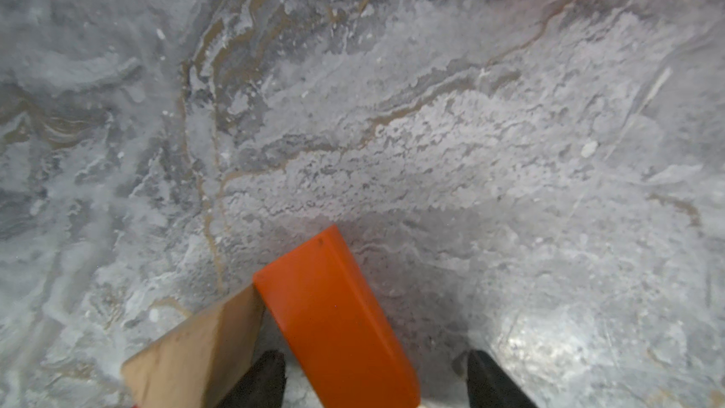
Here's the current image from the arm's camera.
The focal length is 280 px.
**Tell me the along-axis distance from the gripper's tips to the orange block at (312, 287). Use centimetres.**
0.6 cm

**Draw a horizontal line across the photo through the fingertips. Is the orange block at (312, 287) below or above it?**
above

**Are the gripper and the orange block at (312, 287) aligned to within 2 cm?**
no

